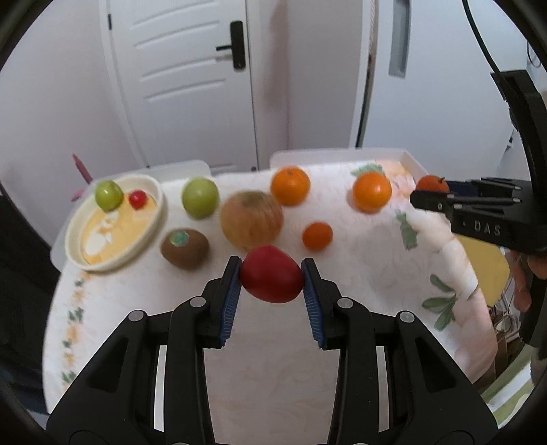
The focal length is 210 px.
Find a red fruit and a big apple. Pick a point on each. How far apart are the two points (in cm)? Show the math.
Red fruit: pixel (270, 278), depth ≈ 10.3 cm
Big apple: pixel (251, 219), depth ≈ 20.8 cm
Offset across the image ≈ 3.3 cm
Depth offset = 20.8 − 10.3 = 10.5 cm
Straight-line distance = √(offset across the image² + depth offset²) = √(3.3² + 10.5²) = 11.0 cm
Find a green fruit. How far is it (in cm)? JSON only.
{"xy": [109, 195], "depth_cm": 27.4}
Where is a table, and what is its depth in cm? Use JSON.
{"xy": [359, 274], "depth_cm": 21.8}
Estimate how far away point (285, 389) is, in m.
0.14
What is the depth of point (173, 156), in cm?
121.4
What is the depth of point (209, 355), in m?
0.16
